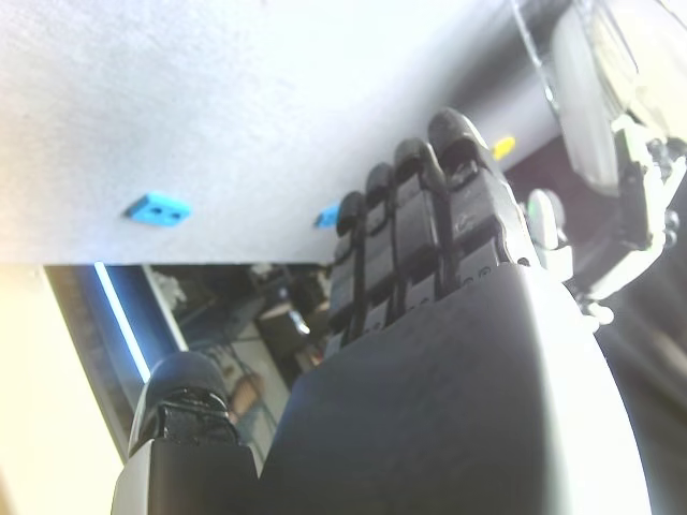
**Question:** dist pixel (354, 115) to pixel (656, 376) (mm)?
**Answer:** 904 mm

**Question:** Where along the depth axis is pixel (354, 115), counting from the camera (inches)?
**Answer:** 13.0 in

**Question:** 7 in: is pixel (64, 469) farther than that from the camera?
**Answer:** yes

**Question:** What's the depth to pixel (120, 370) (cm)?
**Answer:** 48.7 cm

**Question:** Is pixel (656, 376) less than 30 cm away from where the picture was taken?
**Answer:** no

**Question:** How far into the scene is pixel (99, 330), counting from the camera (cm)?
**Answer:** 49.2 cm

